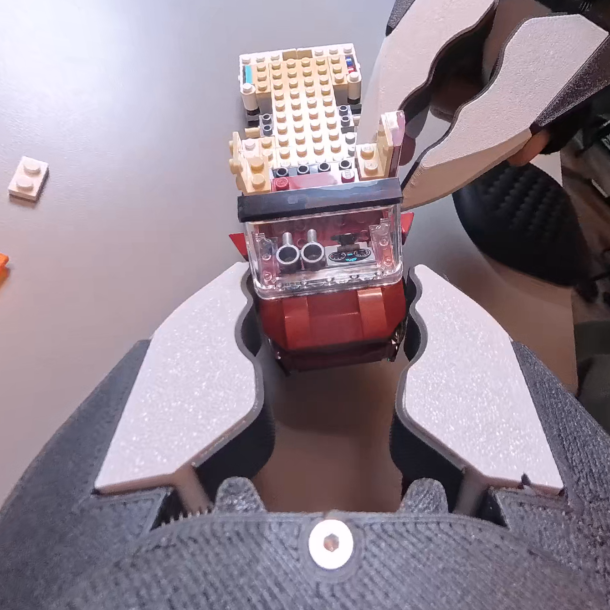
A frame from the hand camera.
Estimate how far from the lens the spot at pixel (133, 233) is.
About 0.160 m.
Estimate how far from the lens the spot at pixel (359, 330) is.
About 0.116 m.
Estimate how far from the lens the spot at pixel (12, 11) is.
About 0.169 m.
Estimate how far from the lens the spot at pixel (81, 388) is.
About 0.134 m.
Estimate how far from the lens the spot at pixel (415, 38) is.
About 0.136 m.
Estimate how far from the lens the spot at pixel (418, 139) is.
About 0.301 m.
